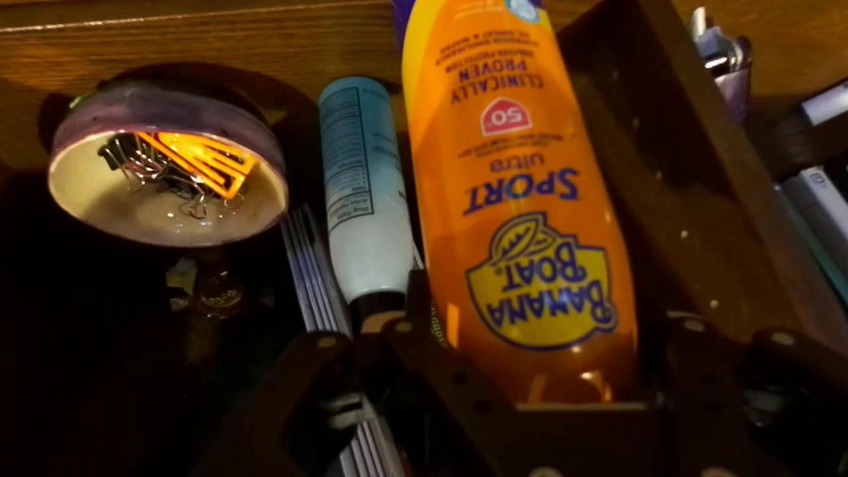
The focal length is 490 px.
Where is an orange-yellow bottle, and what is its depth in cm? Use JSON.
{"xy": [528, 267], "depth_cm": 12.7}
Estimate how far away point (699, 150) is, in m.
0.199
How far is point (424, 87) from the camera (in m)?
0.161
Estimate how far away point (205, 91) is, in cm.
22.9
